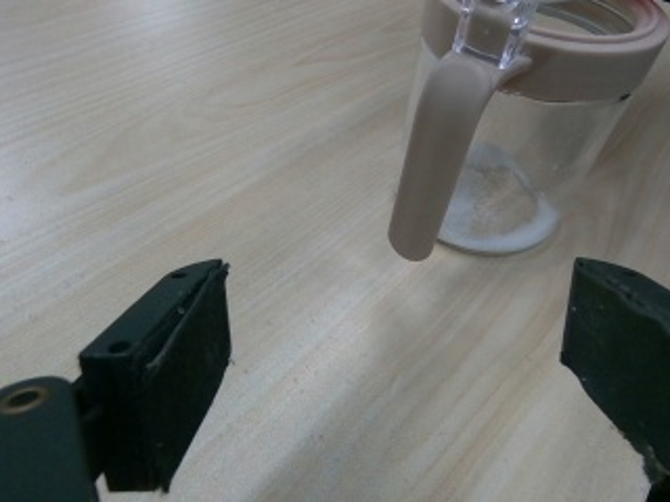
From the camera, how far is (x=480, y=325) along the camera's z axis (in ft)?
0.56

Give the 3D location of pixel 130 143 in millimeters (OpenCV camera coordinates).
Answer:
(-102, -54, 233)

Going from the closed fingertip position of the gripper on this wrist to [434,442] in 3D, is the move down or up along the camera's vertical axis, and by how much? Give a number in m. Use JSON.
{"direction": "down", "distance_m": 0.053}

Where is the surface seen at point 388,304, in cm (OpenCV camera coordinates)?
(2.1, 2.1, 17.6)

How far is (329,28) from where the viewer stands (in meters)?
0.33

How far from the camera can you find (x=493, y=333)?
170 millimetres

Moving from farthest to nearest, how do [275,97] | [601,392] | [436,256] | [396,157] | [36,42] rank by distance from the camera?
1. [36,42]
2. [275,97]
3. [396,157]
4. [436,256]
5. [601,392]

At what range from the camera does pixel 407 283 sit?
18.3 cm

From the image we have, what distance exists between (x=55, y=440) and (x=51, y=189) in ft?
0.61

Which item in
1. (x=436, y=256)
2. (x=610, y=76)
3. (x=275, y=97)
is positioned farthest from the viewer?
(x=275, y=97)

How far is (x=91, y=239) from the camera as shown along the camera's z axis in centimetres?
19.0

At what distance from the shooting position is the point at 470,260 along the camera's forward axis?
0.19 meters

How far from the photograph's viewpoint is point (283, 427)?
0.14m

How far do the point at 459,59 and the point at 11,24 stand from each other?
0.32 meters

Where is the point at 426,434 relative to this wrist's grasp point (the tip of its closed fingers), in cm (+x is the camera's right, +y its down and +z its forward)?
(1.3, 5.1, 3.1)

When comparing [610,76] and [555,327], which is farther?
[555,327]

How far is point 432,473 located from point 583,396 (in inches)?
2.47

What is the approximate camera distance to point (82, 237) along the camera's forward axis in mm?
191

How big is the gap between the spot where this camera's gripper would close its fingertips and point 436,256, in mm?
86

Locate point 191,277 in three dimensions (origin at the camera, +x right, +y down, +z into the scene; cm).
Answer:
(-2.7, 0.5, 8.8)

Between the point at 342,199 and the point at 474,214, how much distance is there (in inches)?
2.50

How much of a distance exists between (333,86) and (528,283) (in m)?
0.17

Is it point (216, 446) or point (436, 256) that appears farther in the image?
point (436, 256)

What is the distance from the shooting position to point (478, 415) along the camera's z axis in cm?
14.8

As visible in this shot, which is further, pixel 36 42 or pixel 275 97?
pixel 36 42

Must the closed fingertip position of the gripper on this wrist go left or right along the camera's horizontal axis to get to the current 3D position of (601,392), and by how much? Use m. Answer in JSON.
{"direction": "right", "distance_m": 0.033}

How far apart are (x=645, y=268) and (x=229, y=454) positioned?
7.41 inches
